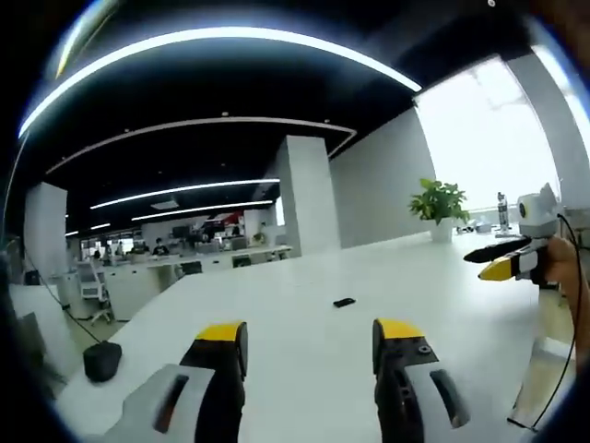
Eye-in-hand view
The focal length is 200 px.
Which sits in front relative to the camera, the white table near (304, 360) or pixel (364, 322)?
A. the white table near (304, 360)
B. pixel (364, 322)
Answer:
A
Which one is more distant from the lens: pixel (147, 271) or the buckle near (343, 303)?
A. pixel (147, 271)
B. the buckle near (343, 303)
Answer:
A
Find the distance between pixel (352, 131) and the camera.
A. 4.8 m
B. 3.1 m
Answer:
B
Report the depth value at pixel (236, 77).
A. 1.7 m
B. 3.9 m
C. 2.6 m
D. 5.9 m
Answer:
A
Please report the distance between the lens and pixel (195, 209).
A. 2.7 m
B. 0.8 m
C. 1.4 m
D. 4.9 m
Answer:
D
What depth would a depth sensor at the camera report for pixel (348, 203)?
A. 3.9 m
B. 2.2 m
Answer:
A
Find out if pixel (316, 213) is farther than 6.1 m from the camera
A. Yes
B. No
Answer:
B
